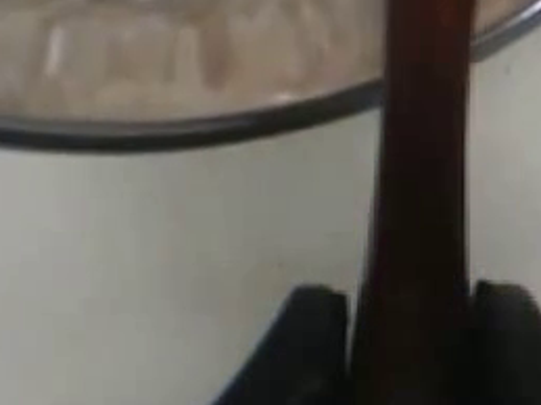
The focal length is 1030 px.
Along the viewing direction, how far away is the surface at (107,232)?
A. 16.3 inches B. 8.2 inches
B
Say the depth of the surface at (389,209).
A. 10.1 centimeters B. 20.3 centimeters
A
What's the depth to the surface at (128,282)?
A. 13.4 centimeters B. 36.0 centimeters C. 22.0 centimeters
C
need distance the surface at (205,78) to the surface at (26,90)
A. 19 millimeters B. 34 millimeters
A
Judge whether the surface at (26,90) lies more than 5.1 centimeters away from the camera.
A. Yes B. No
A
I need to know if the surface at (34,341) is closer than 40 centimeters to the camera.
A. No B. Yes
B
